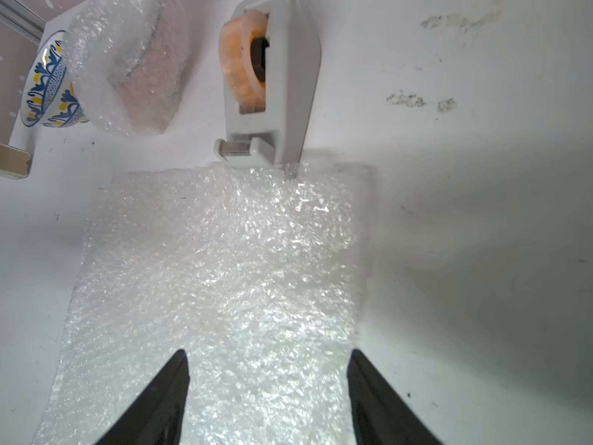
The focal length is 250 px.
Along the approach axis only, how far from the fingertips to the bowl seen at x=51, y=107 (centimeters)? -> Ignoring sideways offset, the bowl seen at x=51, y=107 is ahead of the fingertips along the gripper's axis by 24.9 centimeters.
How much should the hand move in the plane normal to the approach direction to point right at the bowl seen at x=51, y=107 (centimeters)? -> The in-plane displacement from the gripper axis to the bowl seen at x=51, y=107 amounts to 25.4 centimeters to the left and 6.8 centimeters up.
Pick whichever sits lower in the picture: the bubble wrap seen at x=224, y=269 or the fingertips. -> The fingertips are lower in the picture.
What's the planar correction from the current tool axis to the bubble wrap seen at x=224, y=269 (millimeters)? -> The in-plane displacement from the gripper axis to the bubble wrap seen at x=224, y=269 amounts to 36 millimeters to the left and 34 millimeters down.
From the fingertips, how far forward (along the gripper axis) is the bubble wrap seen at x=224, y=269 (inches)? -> Ignoring sideways offset, the bubble wrap seen at x=224, y=269 is ahead of the fingertips along the gripper's axis by 3.9 inches.
